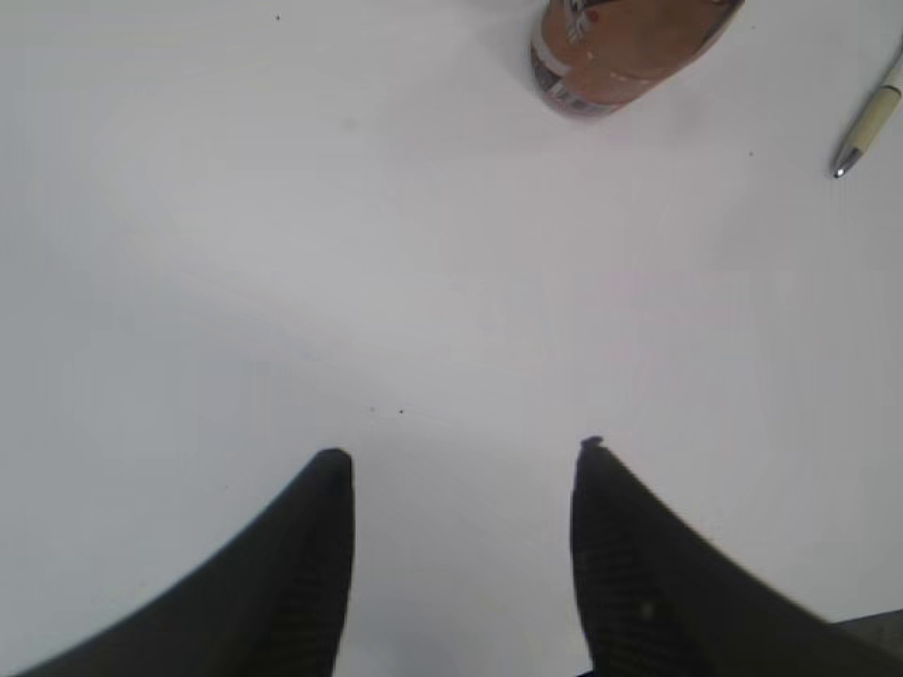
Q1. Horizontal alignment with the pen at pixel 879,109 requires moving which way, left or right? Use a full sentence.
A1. From the hand's current position, the pen at pixel 879,109 is to the right.

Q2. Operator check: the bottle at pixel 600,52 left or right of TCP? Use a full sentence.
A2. From the hand's current position, the bottle at pixel 600,52 is to the right.

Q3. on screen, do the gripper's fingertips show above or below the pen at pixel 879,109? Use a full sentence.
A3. In the shot, the gripper's fingertips are below the pen at pixel 879,109.

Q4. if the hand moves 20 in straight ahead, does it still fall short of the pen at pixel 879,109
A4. no

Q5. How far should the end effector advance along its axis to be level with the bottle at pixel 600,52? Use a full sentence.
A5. The along-axis distance from the fingertips to the bottle at pixel 600,52 works out to 17.7 cm.

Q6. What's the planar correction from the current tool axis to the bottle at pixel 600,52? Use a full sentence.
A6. In the gripper's frame, pointing the fingers straight at the bottle at pixel 600,52 calls for a shift of 5.2 cm to the right and 7.1 cm up.

